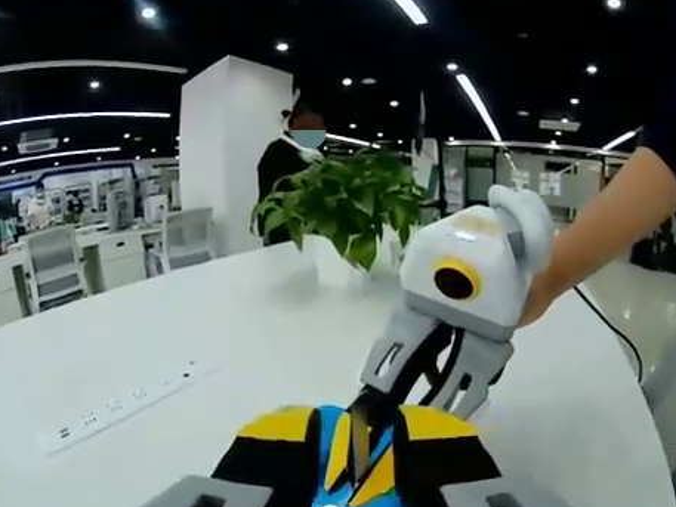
Distance of the leafy potted plant at [345, 200] from the lens?
0.630 m
What distance separates pixel [453, 136] from the camera?
5.240 m
What depth would a depth sensor at the camera report for pixel [161, 232]?
2.257 m
I need to know which is nearer the camera, pixel [443, 93] or pixel [166, 388].
pixel [166, 388]
Depth check: is pixel [348, 458] in front of pixel [151, 427] from the camera's point of view? Reply YES or NO.
YES
What's the camera's distance to pixel [463, 237]?
0.146 m
